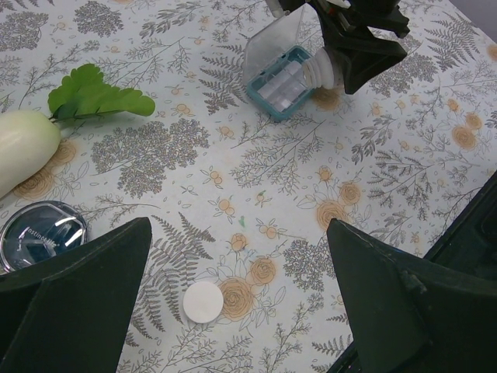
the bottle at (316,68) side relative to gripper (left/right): Right.
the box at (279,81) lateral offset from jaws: Right: 2.0 in.
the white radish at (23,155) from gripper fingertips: 9.5 in.
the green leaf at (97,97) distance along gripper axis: 7.6 in.
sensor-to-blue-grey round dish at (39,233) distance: 11.0 in.
